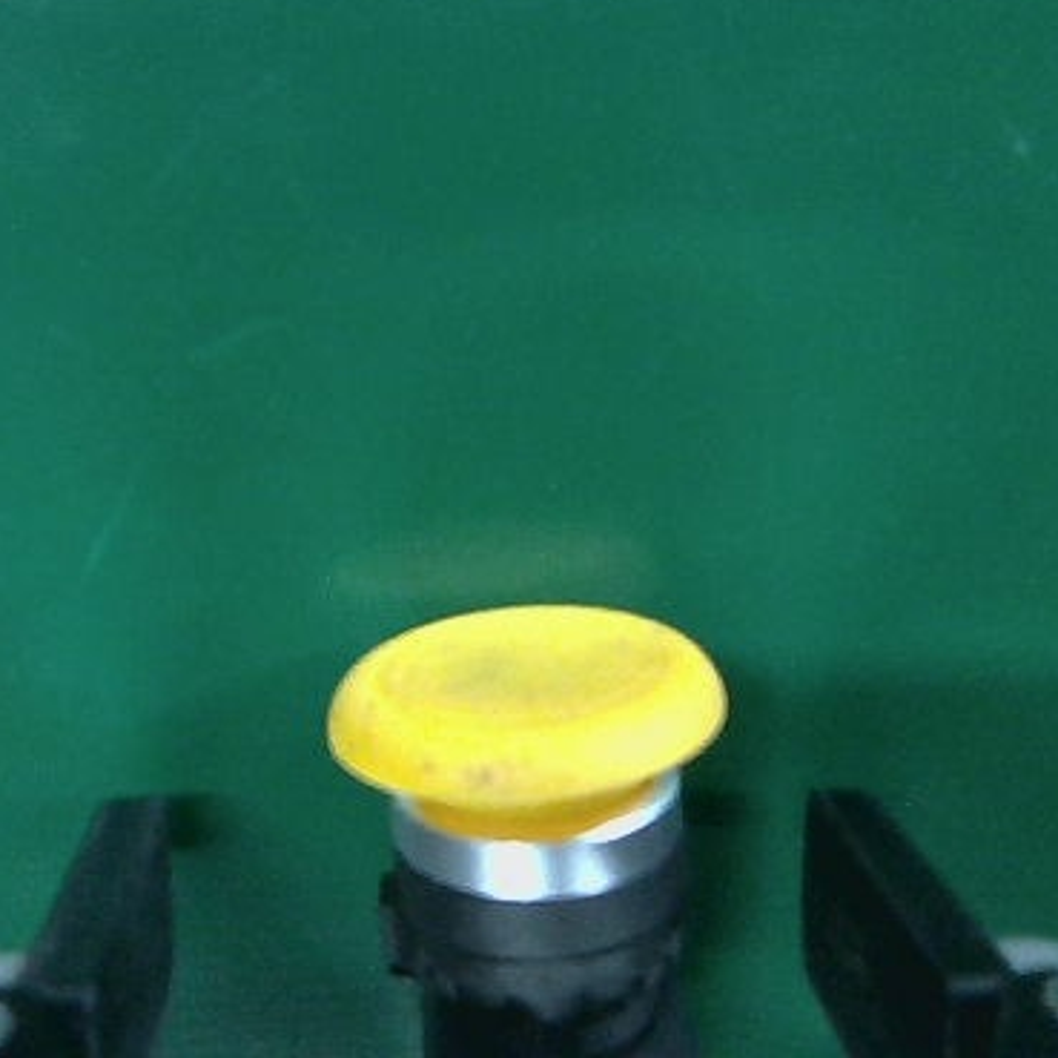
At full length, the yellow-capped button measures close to 0.038 metres.
